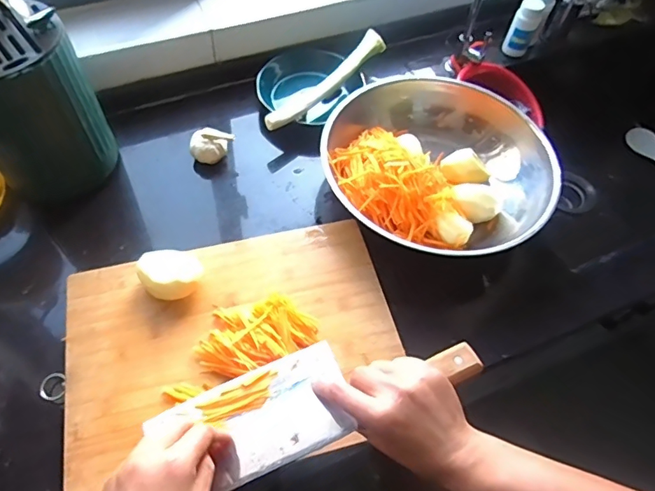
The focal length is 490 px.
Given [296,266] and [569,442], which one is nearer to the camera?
[296,266]

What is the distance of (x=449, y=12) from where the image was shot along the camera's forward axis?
2.725 ft

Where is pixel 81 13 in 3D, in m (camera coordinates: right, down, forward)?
(-0.389, -0.368, 0.743)

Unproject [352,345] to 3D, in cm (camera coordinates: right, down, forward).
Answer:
(2.8, 11.5, 56.3)

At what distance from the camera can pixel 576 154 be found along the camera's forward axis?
112.9cm

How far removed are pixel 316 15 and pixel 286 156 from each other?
0.809 ft

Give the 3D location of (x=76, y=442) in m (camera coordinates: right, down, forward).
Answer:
(-0.254, 0.200, 0.474)

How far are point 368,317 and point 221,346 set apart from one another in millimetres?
175

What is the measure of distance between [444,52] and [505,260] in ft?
1.360

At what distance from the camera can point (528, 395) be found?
4.776 ft

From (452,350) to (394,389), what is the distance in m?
0.084

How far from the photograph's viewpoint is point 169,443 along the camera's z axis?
1.183 feet

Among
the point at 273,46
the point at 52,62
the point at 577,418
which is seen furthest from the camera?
the point at 577,418

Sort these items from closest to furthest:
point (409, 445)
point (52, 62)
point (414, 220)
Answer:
point (409, 445), point (52, 62), point (414, 220)

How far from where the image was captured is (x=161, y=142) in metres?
0.736

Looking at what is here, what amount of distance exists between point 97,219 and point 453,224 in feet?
1.564

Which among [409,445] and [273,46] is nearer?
[409,445]

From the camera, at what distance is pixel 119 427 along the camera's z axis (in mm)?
487

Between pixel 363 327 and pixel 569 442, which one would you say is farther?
pixel 569 442

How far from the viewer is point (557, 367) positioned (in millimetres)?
1413

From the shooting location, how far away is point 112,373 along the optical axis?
0.516 metres

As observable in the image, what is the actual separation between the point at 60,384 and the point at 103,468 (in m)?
0.109

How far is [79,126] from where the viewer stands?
587mm
